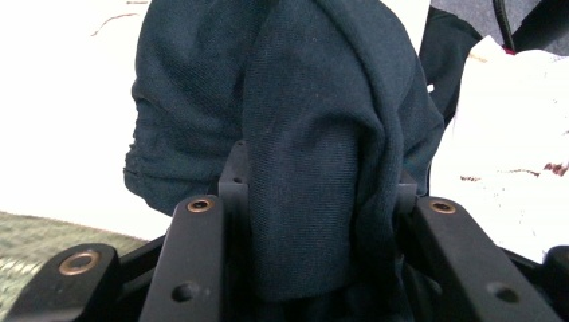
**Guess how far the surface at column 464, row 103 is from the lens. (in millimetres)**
316 millimetres

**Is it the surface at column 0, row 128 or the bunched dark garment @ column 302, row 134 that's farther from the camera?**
the surface at column 0, row 128

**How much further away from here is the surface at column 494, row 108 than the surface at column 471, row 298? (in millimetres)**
270 millimetres

